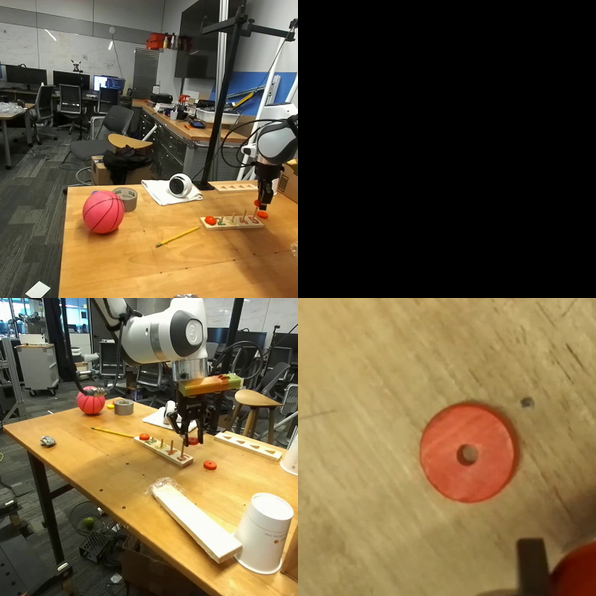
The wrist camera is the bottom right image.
Where along the depth axis is the brown wooden tabletop at [301, 318], counting from the camera?
Roughly 0.243 m
Checking: how far is the spot at pixel [526, 490] from my camera right now?
Roughly 0.231 m
What depth would a depth sensor at the camera report for the spot at pixel [367, 552]?
Roughly 0.247 m
What's the range from the camera to the spot at pixel [452, 516]?
Roughly 0.238 m
Tell me the distance from the viewpoint to the spot at pixel [387, 377].
Roughly 0.238 m
How far from the camera would you say the spot at pixel [467, 538] is?
Roughly 0.237 m
